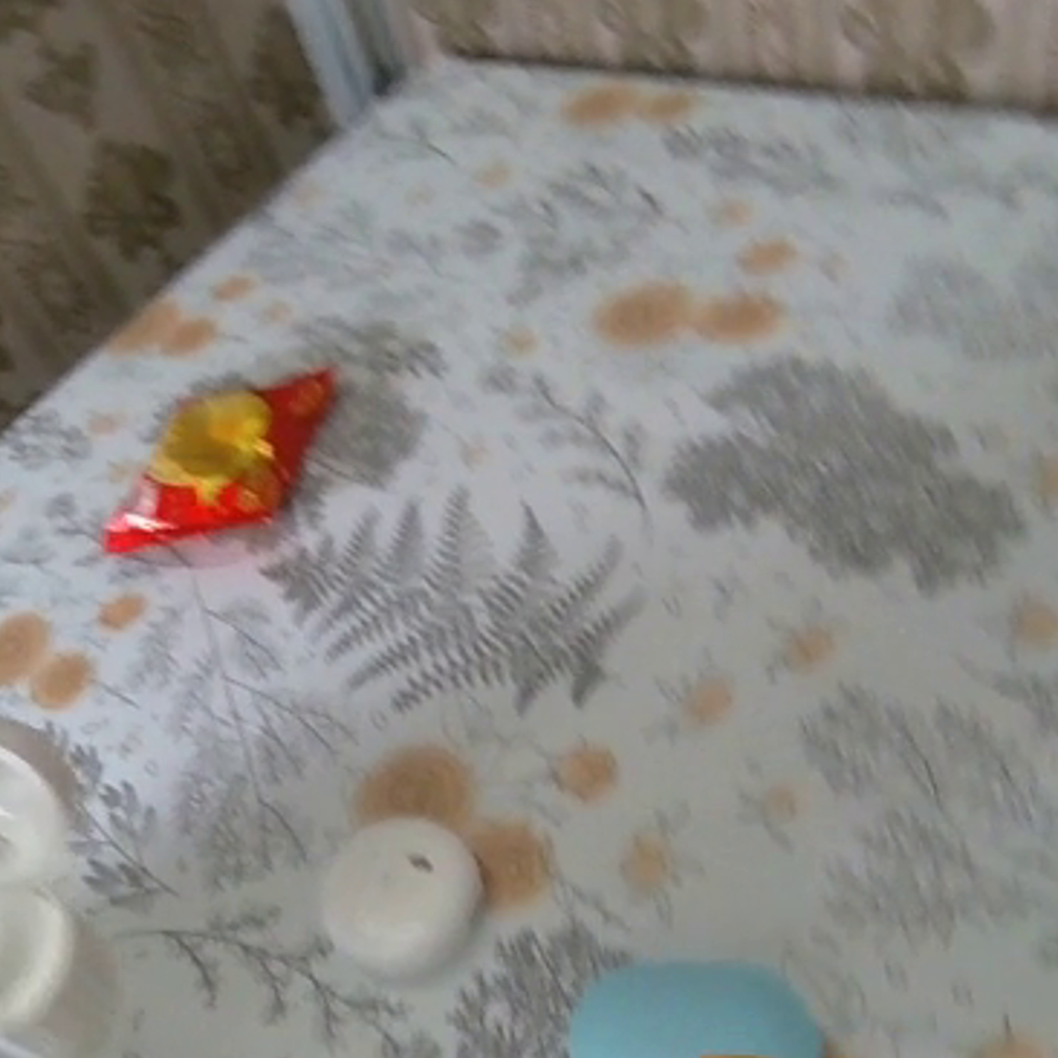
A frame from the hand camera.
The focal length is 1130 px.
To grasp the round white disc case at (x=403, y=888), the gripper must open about 4.8 centimetres.
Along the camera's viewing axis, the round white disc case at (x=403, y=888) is 33.0 centimetres out.
